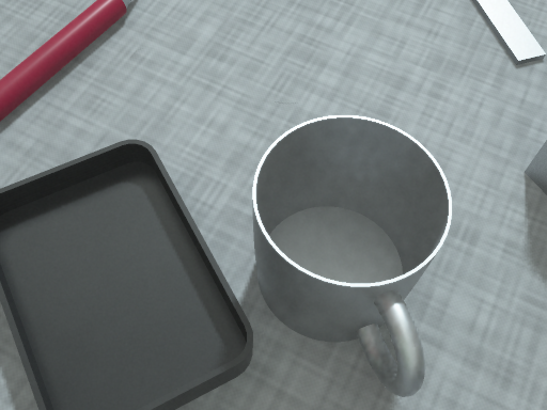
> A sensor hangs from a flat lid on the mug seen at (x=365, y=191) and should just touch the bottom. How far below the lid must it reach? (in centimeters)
7
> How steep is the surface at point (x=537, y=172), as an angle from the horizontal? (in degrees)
90
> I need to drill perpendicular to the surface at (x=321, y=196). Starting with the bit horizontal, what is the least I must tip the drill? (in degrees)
3
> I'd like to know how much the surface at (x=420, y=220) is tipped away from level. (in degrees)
88
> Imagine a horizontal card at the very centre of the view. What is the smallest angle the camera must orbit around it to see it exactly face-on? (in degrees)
30
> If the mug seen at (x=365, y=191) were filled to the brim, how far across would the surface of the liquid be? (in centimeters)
7
